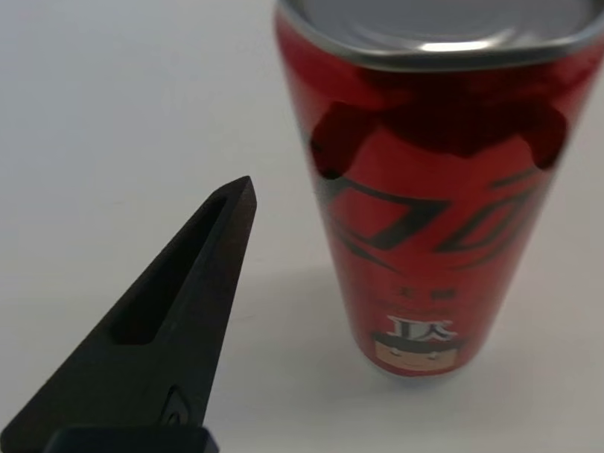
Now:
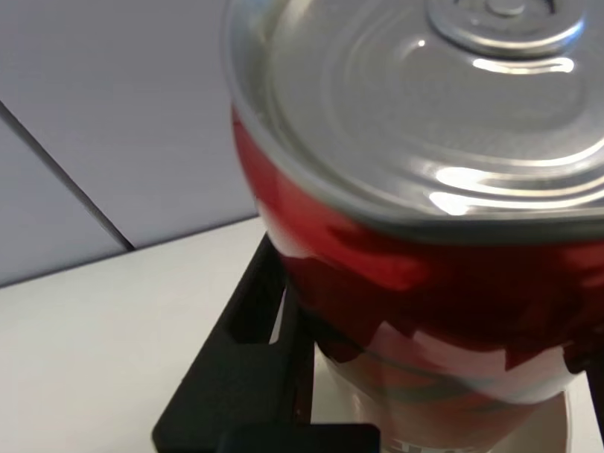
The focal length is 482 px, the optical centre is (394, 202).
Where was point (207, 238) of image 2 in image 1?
out of view
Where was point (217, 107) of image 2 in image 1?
out of view
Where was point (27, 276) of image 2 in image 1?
out of view
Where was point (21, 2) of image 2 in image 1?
out of view
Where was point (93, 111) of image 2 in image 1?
out of view
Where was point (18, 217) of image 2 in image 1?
out of view
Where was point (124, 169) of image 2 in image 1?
out of view
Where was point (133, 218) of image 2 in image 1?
out of view
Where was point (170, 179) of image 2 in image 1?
out of view
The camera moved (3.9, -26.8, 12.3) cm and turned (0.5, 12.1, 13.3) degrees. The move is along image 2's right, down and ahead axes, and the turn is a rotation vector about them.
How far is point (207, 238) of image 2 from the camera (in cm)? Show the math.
In image 1: out of view, so can't triangulate
Depth ≈ 27.4 cm
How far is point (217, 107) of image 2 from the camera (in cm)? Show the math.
In image 1: out of view, so can't triangulate
Depth ≈ 19.5 cm
